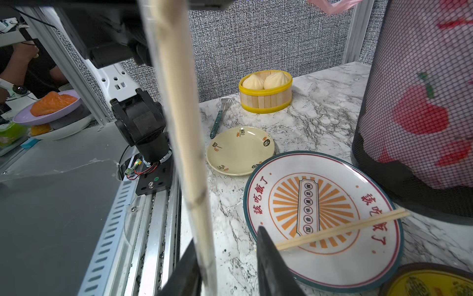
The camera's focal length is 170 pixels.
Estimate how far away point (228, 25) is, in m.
0.577
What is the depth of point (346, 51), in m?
0.663
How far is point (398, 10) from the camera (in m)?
0.175
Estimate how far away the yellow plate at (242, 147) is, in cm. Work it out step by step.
Actual size ~ 14.9 cm
Edges: (214, 169), (263, 130)
Size in the image = sqrt((263 - 214)**2 + (169 - 130)**2) = 63 px
Distance from the camera = focal length * actual size / size in the image = 170 * 14.9 / 63 = 40.2 cm
